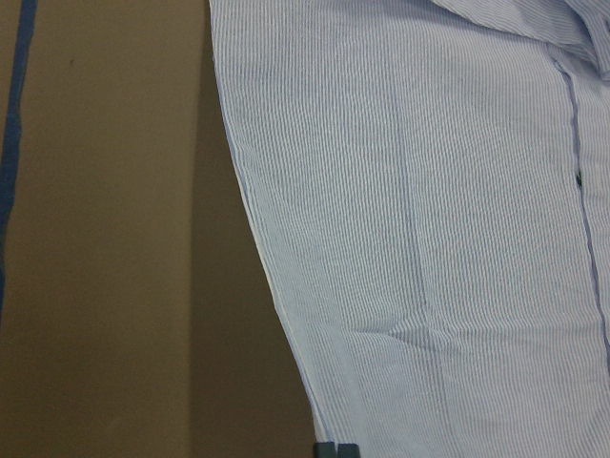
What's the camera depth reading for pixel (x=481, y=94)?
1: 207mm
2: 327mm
2
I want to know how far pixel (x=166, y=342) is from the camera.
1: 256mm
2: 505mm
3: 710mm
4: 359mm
1
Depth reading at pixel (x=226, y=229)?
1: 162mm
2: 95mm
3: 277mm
3
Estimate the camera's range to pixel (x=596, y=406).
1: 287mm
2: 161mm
1
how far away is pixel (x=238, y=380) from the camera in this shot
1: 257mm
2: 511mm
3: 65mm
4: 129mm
1
